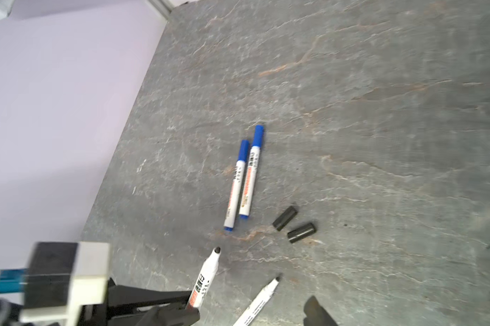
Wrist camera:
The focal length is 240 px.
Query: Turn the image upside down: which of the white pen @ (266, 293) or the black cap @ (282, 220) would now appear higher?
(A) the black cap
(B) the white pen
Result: B
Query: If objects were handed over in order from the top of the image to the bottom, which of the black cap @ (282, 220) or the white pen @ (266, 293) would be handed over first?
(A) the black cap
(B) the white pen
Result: A
